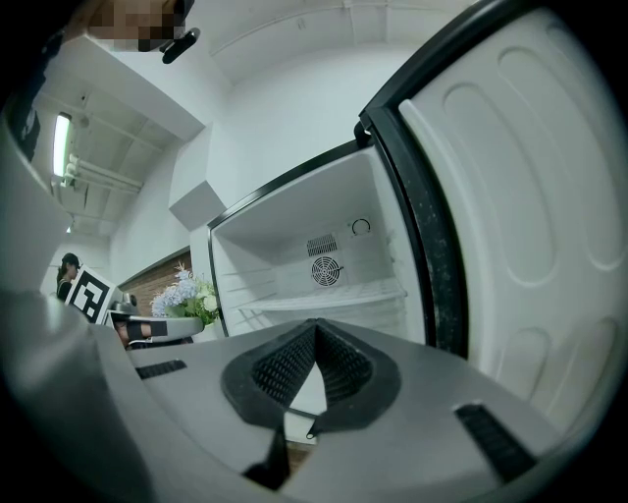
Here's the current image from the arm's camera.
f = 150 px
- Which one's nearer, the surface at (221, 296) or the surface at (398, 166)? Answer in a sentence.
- The surface at (398, 166) is the nearer one.
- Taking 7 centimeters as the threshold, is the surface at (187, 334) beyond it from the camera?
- yes
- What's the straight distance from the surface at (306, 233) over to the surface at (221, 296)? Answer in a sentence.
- It's about 27.5 centimeters.
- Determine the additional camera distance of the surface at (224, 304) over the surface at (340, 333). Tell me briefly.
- Something like 21.1 centimeters.
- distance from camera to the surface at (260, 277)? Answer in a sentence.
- The surface at (260, 277) sits about 41.1 centimeters away.
